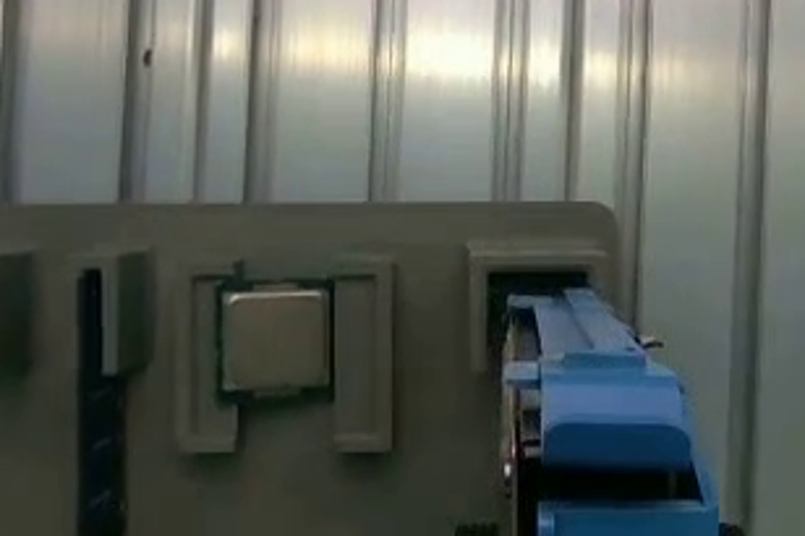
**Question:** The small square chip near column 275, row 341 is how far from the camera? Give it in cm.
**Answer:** around 31.4 cm

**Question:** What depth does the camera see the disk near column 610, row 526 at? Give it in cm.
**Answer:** around 12.1 cm

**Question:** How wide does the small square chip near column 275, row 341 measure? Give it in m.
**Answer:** around 0.032 m

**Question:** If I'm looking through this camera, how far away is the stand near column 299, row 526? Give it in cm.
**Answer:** around 32.1 cm

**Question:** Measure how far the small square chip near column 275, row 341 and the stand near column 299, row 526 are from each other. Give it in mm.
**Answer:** around 60 mm

